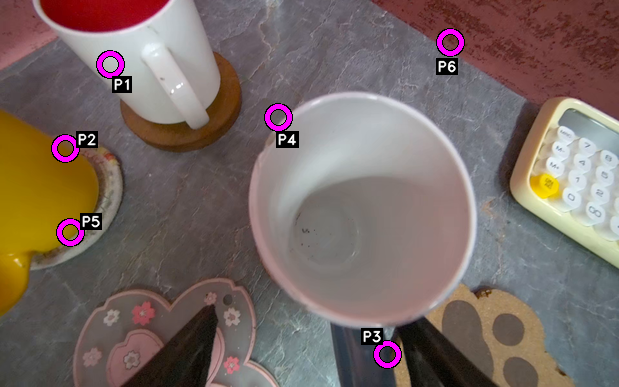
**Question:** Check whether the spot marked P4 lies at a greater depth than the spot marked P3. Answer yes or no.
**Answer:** yes

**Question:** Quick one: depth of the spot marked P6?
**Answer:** 0.317m from the camera.

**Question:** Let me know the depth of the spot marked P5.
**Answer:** Around 0.155m.

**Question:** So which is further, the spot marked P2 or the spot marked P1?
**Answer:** Probably the spot marked P2.

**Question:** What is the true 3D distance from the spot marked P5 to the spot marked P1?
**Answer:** It comes to 0.114m.

